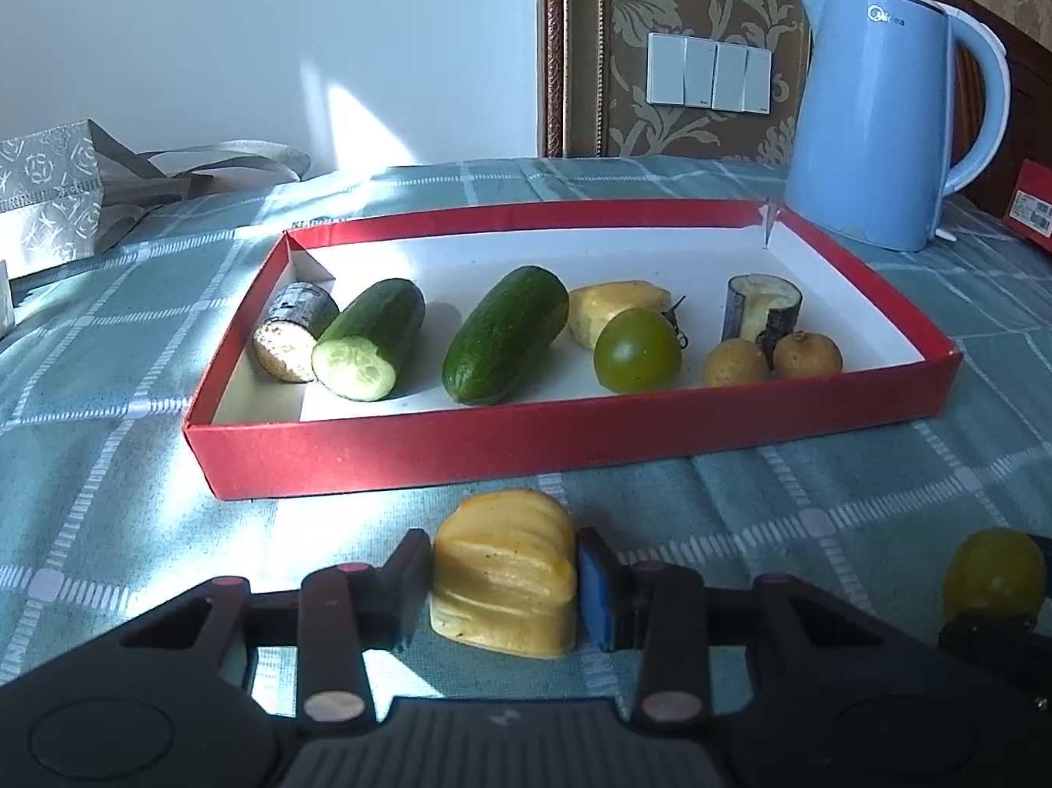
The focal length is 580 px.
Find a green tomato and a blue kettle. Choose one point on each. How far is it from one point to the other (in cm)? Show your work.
Green tomato: pixel (636, 349), depth: about 21.0 cm
Blue kettle: pixel (871, 174), depth: about 37.7 cm
Offset across the image: about 30.6 cm
Depth offset = 37.7 - 21.0 = 16.7 cm
Total distance = sqrt(offset across the image^2 + depth offset^2) = sqrt(30.6^2 + 16.7^2) = 34.9 cm
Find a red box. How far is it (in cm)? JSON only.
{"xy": [249, 436], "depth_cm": 16.7}
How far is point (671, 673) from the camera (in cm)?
6.7
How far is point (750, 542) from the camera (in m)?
0.170
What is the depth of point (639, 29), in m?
0.550
